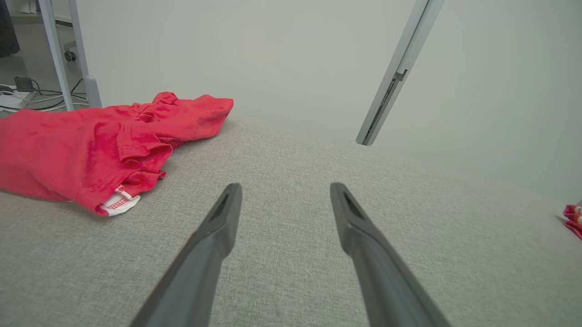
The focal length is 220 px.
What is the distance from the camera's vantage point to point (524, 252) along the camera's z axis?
27.2 centimetres

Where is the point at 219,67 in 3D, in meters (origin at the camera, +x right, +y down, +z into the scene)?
(-0.235, -0.348, 0.725)

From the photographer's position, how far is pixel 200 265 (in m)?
0.066

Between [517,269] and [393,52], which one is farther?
[393,52]

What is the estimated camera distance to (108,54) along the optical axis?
0.720 m

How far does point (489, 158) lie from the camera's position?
32.26 inches

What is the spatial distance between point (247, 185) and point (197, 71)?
0.650 metres

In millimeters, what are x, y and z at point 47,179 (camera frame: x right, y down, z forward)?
(-209, 5, 181)

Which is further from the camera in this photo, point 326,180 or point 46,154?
point 326,180

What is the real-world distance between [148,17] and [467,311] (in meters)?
0.962

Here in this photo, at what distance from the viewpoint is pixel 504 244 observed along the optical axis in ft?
0.905

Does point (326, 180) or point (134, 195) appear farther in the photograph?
point (326, 180)

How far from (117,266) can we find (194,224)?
0.206 feet

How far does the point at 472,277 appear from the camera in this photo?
222mm

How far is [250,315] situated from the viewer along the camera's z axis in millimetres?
156

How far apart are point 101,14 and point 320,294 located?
973 mm

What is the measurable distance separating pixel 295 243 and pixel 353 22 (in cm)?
67.6

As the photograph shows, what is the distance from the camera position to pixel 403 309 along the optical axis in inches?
2.12

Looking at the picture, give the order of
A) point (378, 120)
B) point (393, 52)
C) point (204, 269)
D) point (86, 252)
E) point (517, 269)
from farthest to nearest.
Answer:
point (378, 120) > point (393, 52) > point (517, 269) > point (86, 252) > point (204, 269)

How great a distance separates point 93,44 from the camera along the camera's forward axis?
2.299 ft

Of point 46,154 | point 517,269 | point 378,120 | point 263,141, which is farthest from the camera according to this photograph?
point 378,120

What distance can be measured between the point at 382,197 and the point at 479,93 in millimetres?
698

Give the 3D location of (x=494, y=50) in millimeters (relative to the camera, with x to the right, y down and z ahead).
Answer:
(607, -370, 632)
